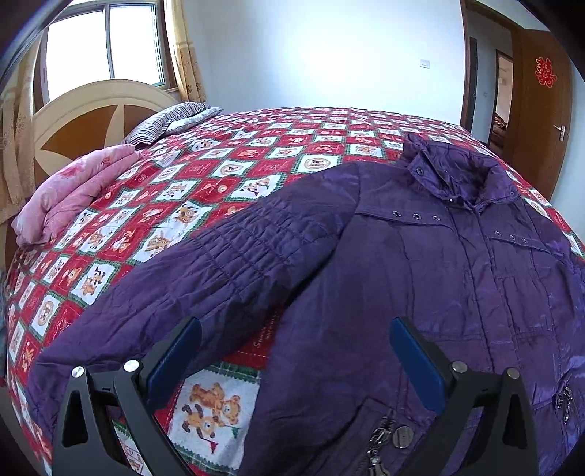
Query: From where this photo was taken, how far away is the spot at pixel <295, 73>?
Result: 155.4 centimeters
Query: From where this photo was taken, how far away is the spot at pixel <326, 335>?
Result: 14.8 centimeters
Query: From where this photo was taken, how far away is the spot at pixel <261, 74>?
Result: 158.8 centimeters
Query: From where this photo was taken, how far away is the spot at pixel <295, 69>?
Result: 152.1 centimeters
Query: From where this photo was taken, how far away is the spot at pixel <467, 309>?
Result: 15.7 centimeters
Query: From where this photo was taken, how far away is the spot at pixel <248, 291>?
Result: 17.5 centimeters
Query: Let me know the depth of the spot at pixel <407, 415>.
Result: 10.6 centimeters
